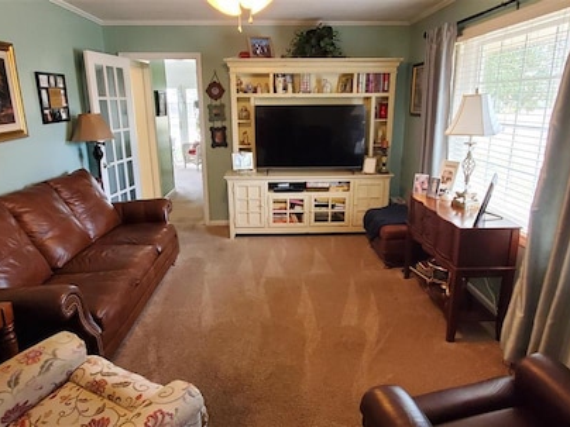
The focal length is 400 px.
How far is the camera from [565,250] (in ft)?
6.42

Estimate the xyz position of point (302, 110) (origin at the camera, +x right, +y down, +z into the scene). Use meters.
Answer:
(0.19, -1.12, 4.37)

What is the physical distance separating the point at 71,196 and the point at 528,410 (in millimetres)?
3211

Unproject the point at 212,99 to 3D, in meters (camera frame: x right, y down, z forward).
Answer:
(-0.83, -1.31, 4.61)

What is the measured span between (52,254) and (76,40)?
7.62ft

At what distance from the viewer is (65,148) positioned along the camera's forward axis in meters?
3.72

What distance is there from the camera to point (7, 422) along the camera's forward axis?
136 cm

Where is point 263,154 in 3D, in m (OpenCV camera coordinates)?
(-0.24, -0.66, 4.51)

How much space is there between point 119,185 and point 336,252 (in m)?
2.47

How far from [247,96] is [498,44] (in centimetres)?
251

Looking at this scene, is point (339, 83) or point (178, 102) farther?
point (178, 102)

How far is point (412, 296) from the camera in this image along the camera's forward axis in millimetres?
3104

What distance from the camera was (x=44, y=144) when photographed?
11.1 ft

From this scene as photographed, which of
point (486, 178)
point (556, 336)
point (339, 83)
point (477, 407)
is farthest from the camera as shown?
point (339, 83)

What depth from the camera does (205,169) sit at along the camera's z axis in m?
4.84

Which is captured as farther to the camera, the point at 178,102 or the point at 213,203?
the point at 178,102

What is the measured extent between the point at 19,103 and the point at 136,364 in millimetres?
2160

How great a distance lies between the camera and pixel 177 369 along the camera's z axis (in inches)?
90.1

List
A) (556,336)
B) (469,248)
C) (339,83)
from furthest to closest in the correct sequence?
(339,83) → (469,248) → (556,336)

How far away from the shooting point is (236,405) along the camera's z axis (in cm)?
201

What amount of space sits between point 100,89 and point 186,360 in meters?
2.91

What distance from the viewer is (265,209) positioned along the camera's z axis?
445 centimetres

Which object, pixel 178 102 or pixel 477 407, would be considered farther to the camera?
pixel 178 102
